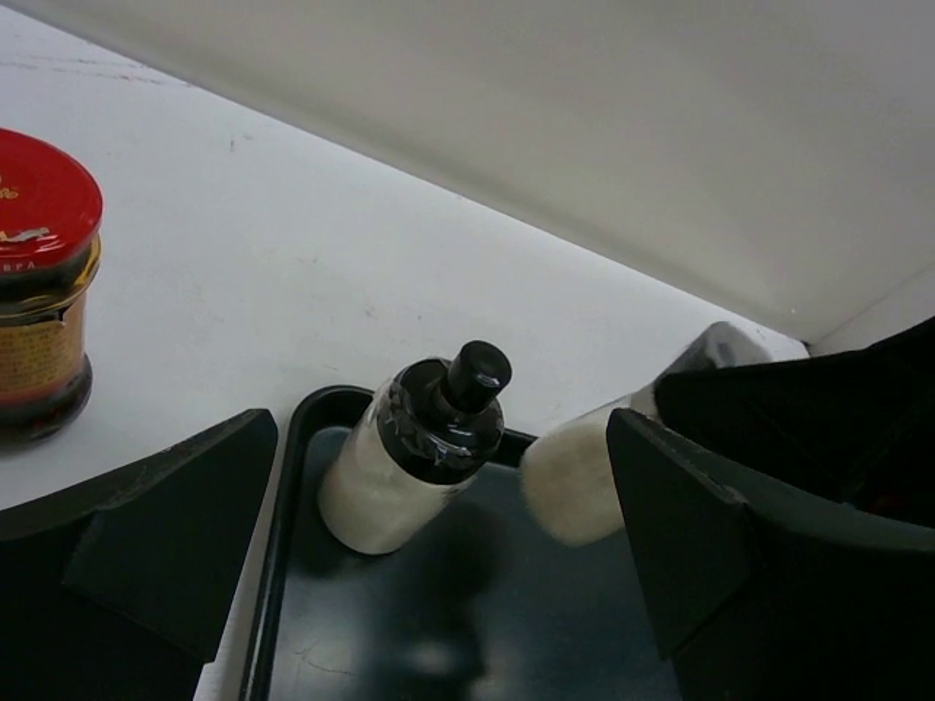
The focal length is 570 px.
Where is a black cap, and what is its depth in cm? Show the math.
Pixel: (478, 376)
Edges: (449, 402), (500, 350)
Size in the image = sqrt((500 - 449)^2 + (402 - 350)^2) = 73 px
Real size ≈ 3.2 cm
Depth = focal length * real size / size in the image = 570 * 3.2 / 73 = 25.0 cm
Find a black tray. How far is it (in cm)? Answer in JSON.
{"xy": [485, 612], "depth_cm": 33.1}
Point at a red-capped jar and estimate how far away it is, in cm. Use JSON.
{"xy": [50, 197], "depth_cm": 19.6}
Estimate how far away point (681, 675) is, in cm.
10.2
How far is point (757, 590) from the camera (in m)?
0.075
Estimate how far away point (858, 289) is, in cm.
79.3
